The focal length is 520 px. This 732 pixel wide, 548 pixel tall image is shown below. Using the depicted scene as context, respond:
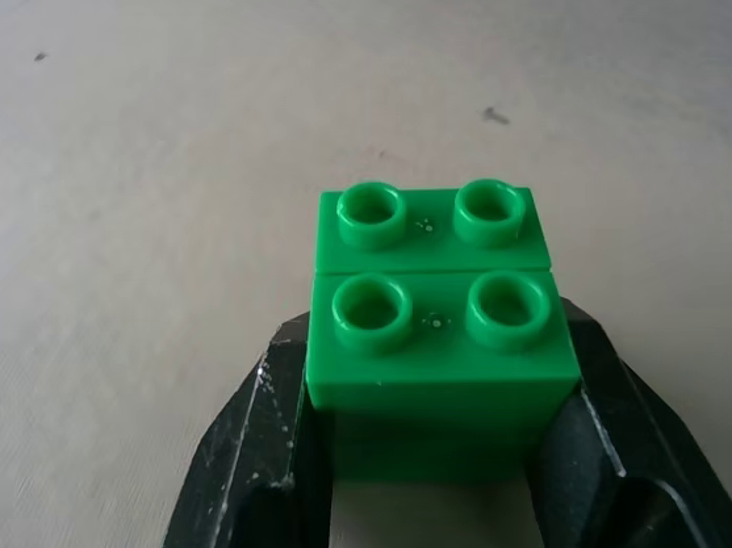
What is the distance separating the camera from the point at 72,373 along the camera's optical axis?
10.2cm

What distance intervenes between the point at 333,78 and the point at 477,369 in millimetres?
124

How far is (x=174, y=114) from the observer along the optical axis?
0.505 ft

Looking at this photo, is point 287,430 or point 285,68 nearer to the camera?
point 287,430

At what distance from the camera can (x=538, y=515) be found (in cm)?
7.4

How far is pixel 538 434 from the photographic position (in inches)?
2.87

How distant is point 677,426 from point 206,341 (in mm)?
82

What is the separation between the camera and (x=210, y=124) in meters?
0.150

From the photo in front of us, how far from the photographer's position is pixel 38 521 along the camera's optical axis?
0.084m

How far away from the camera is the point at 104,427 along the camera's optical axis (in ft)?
0.309

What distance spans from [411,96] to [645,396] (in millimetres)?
115

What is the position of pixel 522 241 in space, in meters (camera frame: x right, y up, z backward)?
(0.023, 0.005, -0.077)

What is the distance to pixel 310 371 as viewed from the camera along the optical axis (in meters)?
0.065

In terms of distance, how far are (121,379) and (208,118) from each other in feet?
0.275

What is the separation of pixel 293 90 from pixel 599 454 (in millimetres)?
135

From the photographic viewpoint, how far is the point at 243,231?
0.404 ft

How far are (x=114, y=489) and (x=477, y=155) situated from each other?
11.1cm

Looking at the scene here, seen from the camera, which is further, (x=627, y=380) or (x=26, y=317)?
(x=26, y=317)

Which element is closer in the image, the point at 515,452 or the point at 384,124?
the point at 515,452

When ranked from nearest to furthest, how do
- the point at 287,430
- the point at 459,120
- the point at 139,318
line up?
the point at 287,430, the point at 139,318, the point at 459,120

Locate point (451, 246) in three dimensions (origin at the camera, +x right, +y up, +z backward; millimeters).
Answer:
(13, 4, -77)

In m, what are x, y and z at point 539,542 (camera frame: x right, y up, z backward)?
(0.026, -0.040, -0.075)

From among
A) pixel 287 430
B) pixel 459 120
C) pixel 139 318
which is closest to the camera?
pixel 287 430
